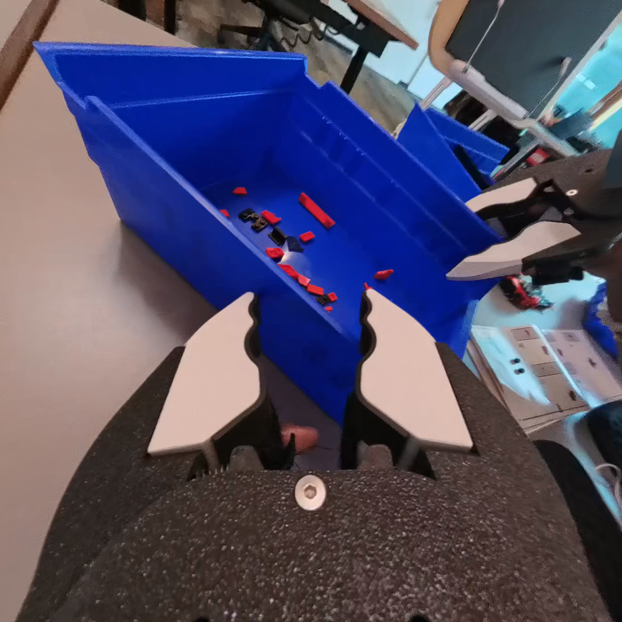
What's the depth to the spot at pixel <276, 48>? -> approx. 2.1 metres
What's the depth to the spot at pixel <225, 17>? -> approx. 2.4 metres
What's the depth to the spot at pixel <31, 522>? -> approx. 0.1 metres
